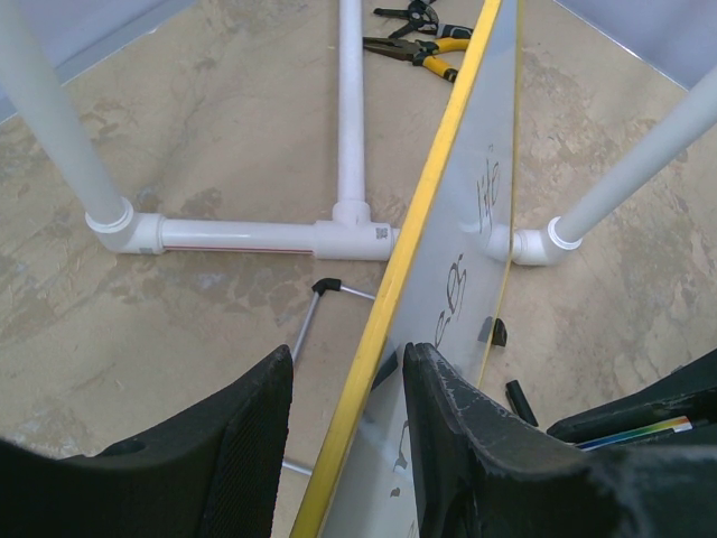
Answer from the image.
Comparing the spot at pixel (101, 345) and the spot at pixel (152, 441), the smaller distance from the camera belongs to the spot at pixel (152, 441).
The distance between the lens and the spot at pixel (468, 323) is 10.1 inches.
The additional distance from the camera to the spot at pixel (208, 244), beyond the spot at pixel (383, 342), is 10.9 inches.
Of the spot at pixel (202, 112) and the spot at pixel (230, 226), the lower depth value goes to the spot at pixel (230, 226).
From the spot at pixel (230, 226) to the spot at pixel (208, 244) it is 0.9 inches.
